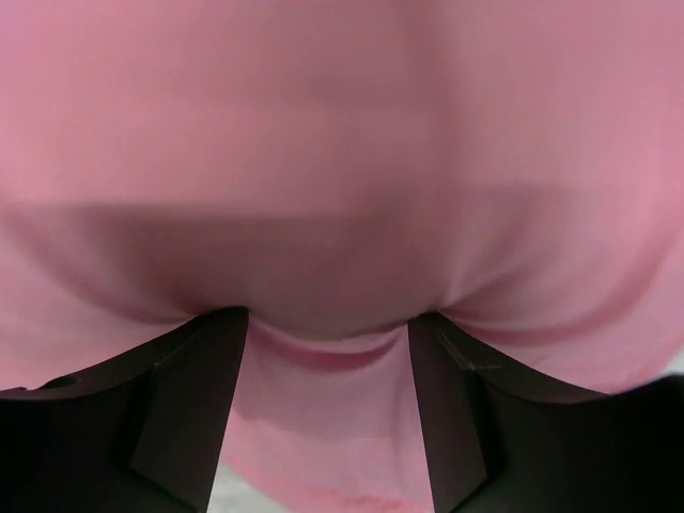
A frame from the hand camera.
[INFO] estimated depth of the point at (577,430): 0.045 metres
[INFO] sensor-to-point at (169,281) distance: 0.127 metres
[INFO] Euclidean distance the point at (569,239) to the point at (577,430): 0.094 metres
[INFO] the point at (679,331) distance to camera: 0.144 metres
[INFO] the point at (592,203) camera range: 0.121 metres
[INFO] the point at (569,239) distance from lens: 0.125 metres
